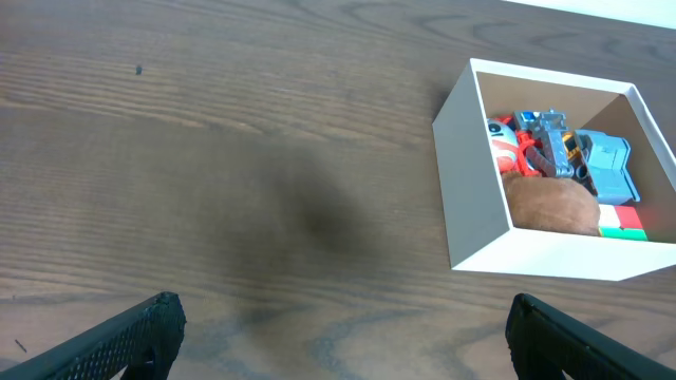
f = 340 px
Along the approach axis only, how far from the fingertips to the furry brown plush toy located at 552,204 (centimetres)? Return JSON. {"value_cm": 17.9}
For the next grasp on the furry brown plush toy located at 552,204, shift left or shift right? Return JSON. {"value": "right"}
